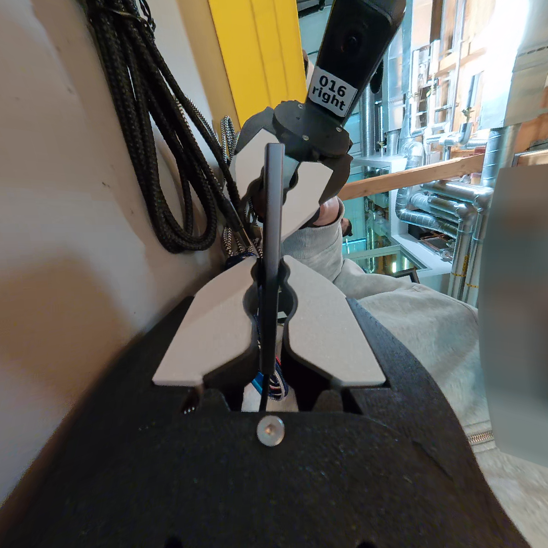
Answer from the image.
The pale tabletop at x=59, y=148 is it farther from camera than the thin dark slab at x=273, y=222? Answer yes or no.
no
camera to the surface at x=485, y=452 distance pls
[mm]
Depth: 243 millimetres.
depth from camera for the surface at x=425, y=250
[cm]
The depth is 363.3 centimetres.
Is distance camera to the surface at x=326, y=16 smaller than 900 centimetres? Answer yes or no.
yes
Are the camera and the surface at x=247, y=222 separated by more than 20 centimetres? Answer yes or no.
no
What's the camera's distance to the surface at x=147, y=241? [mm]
It's 100 millimetres away.
